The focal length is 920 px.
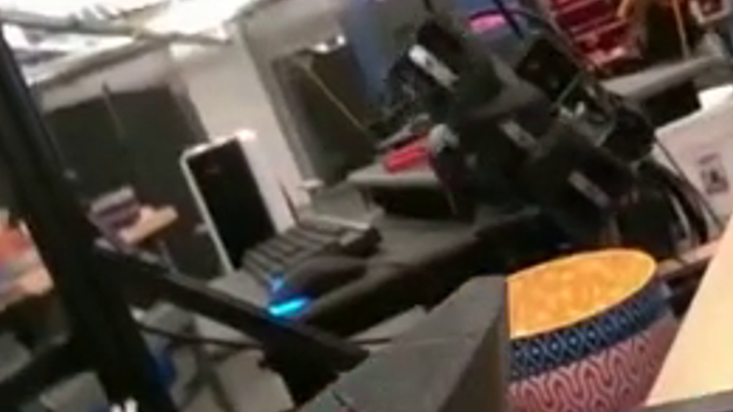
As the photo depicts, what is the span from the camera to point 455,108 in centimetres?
60.5

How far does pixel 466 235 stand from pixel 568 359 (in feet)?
2.845

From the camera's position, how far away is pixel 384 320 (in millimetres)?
1288

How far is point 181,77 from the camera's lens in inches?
184.71

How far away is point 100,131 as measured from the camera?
463.9 cm

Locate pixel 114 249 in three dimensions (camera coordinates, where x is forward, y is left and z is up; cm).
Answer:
(87.1, 21.6, -3.7)

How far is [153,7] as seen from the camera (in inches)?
180.93

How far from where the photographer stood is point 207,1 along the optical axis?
15.097ft

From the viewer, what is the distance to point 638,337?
45.8cm

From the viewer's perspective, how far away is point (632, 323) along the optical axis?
1.504 ft

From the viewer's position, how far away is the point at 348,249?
1416 mm

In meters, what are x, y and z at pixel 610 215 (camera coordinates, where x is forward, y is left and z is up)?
(0.626, -0.173, -0.007)

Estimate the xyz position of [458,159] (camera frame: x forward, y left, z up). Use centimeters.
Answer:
(63.3, -6.6, 3.3)
